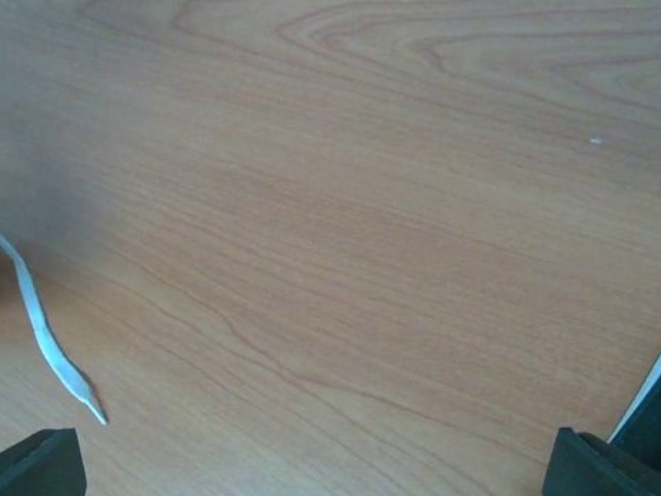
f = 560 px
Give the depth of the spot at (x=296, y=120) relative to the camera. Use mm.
333 millimetres.

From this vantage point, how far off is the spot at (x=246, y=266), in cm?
32.2 centimetres.

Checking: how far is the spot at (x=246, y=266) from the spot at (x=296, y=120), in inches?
3.6 inches.

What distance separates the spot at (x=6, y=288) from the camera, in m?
0.401 metres.

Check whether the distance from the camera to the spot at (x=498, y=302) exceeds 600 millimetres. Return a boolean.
False

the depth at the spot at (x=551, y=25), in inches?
11.2 inches.

